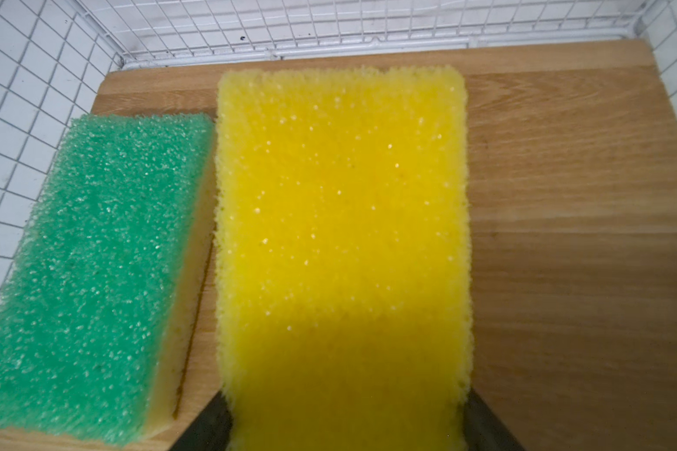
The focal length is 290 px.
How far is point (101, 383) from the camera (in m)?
0.10
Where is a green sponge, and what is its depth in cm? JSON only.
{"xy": [87, 275], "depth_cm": 11.1}
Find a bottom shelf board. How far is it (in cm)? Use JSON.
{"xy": [563, 230], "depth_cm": 11.7}
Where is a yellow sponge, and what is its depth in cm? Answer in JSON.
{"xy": [342, 208], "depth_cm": 7.5}
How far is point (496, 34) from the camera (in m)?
0.16
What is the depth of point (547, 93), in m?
0.14
